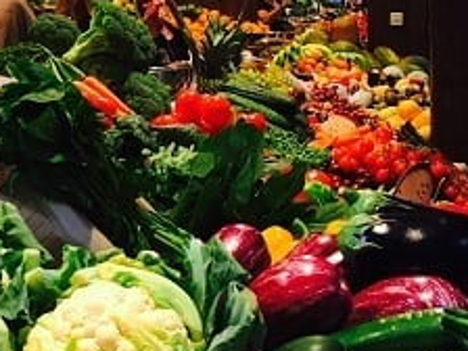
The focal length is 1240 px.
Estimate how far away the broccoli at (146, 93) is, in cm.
455.5
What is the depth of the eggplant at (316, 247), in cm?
236.5
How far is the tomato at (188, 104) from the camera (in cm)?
422.7
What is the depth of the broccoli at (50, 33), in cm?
519.1
